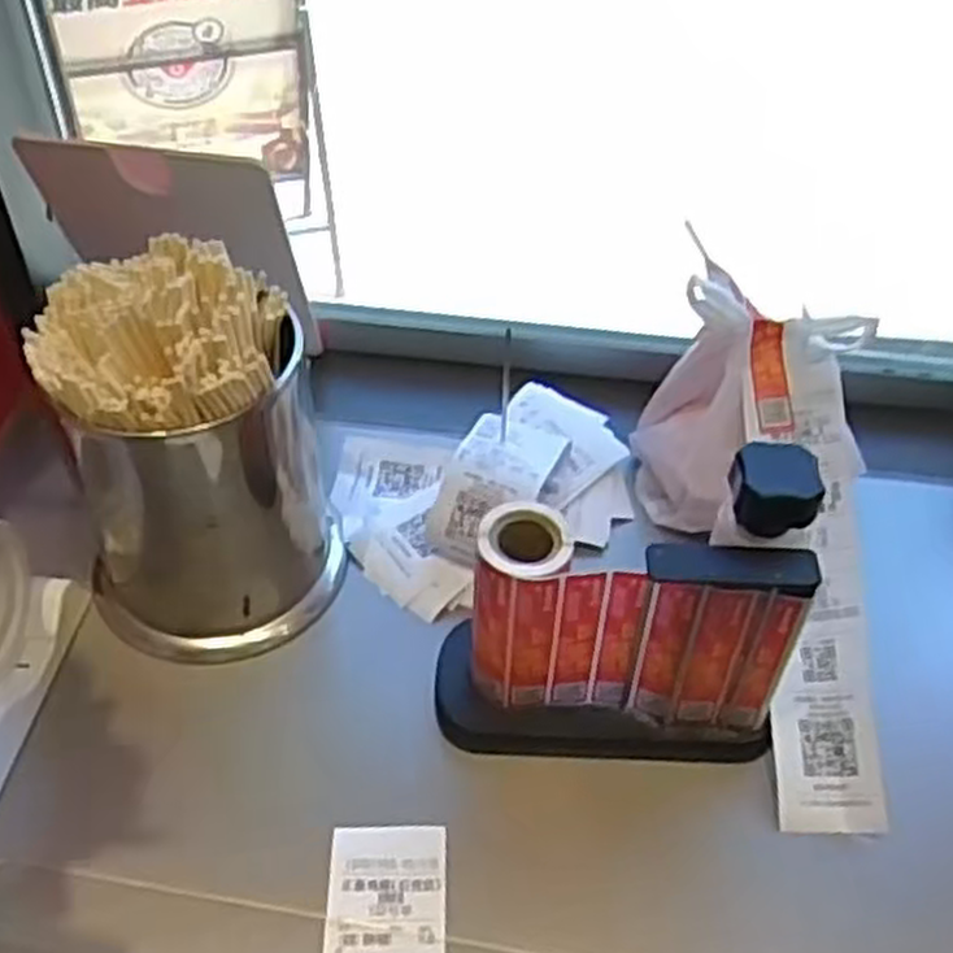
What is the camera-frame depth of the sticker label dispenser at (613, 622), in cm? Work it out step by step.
Opposite edges: (450, 629), (804, 627)
Actual span parallel to the image plane: about 17.3 cm
Span in the image = sqrt((804 - 450)^2 + (629 - 627)^2) = 354 px
Focal length: about 1040 px
Distance from the camera = focal length * actual span / span in the image = 1040 * 17.3 / 354 = 50.8 cm
